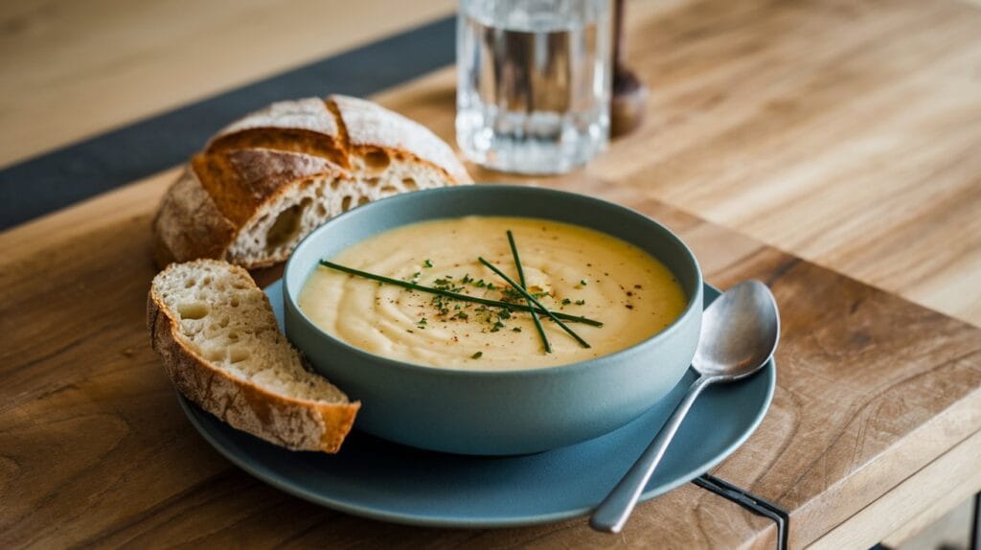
**Question:** What is the real-world size of the bowl of soup near (495, 316) at its longest? Answer in a sentence.
**Answer:** At its longest, the bowl of soup near (495, 316) measures roughly 160 mm.

**Question:** What's the range from the camera to the bowl of soup near (495, 316)? Answer in a sentence.
**Answer:** The bowl of soup near (495, 316) sits 701 mm from the camera.

**Question:** How long is the chive garnish near (451, 293), measured along its longest visible side? Answer in a sentence.
**Answer:** The true length of the chive garnish near (451, 293), not its pixel size, is 113 mm.

**Question:** distance from camera to the metal spoon near (713, 363)? Answer in a sentence.
**Answer:** As far as I can tell, the metal spoon near (713, 363) is 729 mm from the camera.

**Question:** What is the direct line distance between the metal spoon near (713, 363) and the blue ceramic bowl near (507, 391)? Answer in a sentence.
**Answer:** The 3D distance between the metal spoon near (713, 363) and the blue ceramic bowl near (507, 391) comes to 119 mm.

